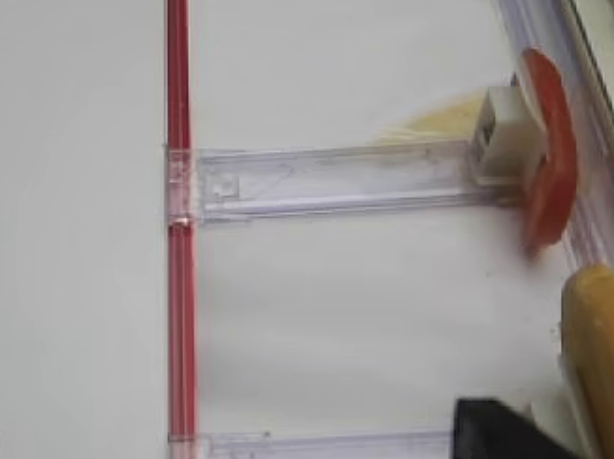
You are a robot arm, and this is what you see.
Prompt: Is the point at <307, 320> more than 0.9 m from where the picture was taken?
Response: Nope

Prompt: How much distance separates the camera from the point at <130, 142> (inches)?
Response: 16.7 in

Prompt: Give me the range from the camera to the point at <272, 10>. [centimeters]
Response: 47.4 cm

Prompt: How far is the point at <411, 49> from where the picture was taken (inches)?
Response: 18.0 in

